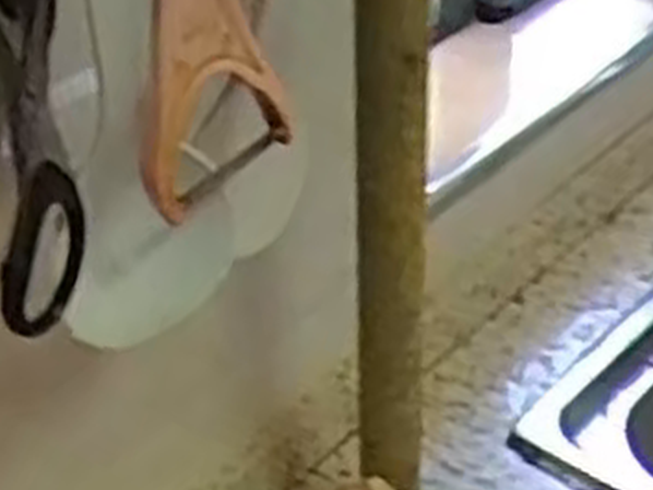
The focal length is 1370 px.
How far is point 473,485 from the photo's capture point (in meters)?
0.790

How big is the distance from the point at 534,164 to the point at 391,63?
368 mm

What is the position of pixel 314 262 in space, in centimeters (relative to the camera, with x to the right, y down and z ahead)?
(-0.7, 1.0, 75.3)

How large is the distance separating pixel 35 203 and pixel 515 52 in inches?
26.19

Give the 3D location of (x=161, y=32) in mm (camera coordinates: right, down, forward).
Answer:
(-50, -65, 412)

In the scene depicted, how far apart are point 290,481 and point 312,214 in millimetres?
156

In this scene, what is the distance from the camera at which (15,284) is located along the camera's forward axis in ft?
1.320

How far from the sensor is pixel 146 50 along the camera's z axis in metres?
0.412

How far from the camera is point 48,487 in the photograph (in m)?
0.675

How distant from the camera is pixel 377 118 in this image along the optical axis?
23.55 inches

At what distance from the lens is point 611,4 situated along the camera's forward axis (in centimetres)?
105.1

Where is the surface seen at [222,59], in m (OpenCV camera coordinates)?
(-0.033, -0.059, 0.433)

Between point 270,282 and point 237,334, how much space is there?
34mm

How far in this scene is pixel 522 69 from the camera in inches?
39.88

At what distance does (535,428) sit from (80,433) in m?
0.276

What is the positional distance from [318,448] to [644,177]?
0.350 m

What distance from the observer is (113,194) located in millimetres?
447

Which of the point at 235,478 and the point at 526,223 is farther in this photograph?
the point at 526,223

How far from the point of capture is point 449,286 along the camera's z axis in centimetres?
86.3
